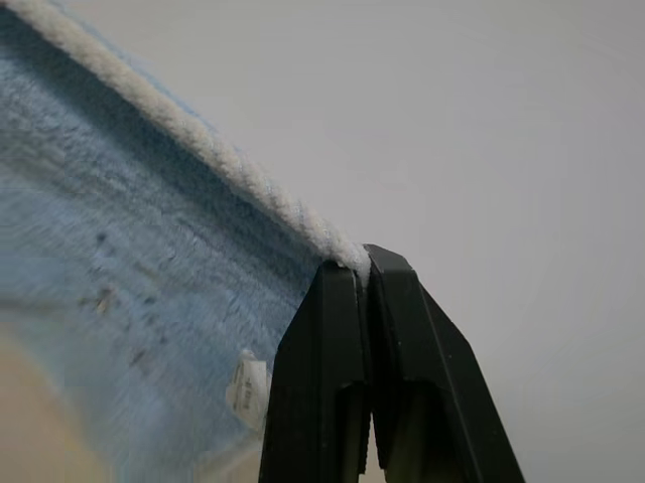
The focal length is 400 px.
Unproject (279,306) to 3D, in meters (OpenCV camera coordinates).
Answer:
(-0.010, 0.018, 0.108)

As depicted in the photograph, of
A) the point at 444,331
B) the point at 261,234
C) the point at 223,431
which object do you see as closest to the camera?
the point at 444,331

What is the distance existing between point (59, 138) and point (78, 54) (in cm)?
2.9

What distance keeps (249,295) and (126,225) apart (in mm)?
39

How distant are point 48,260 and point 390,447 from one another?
128 mm

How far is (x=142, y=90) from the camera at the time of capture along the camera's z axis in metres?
0.096

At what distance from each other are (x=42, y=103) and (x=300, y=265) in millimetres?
81

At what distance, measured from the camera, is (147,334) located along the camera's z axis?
0.410 feet

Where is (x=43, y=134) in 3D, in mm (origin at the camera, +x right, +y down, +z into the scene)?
(-76, -30, 109)

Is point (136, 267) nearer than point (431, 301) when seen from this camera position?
No

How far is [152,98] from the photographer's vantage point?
0.314ft

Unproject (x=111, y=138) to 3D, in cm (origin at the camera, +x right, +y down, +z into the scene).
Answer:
(-5.6, -2.8, 10.8)

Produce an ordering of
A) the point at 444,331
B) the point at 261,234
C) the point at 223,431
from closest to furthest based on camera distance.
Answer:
1. the point at 444,331
2. the point at 261,234
3. the point at 223,431

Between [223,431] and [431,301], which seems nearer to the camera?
[431,301]

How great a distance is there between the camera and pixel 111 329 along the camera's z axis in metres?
0.145

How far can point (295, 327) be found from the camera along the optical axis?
0.232 feet

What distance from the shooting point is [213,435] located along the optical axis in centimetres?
13.9

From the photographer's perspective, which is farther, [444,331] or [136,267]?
[136,267]

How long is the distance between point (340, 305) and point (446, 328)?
0.062 ft

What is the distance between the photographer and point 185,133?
9.6 centimetres

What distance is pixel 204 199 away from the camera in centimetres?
10.4

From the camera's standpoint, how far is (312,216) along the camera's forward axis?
77 millimetres
